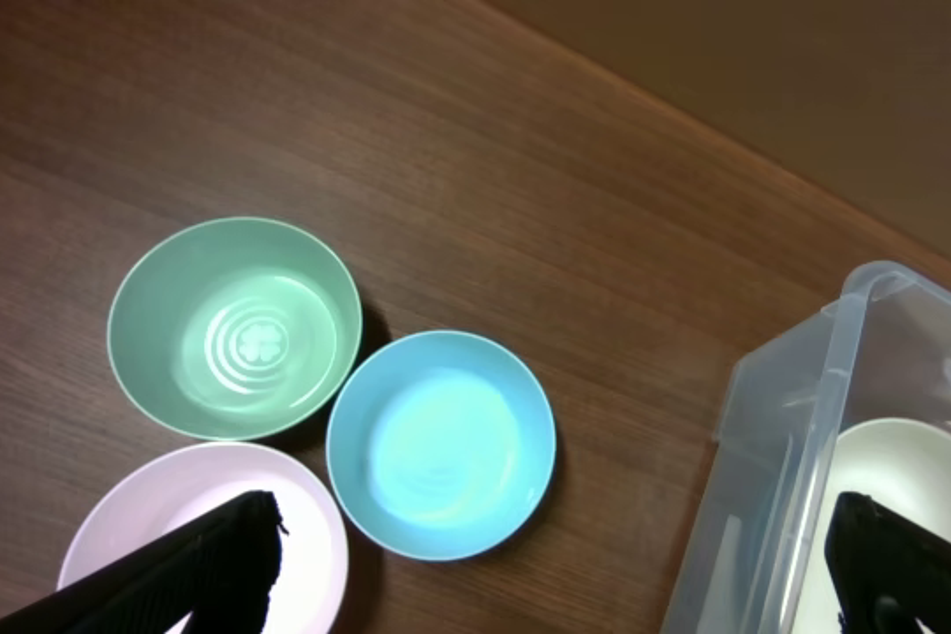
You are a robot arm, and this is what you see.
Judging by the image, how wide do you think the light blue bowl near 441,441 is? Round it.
approx. 12 cm
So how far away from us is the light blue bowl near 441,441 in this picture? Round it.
approx. 35 cm
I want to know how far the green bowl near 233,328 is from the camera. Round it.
approx. 34 cm
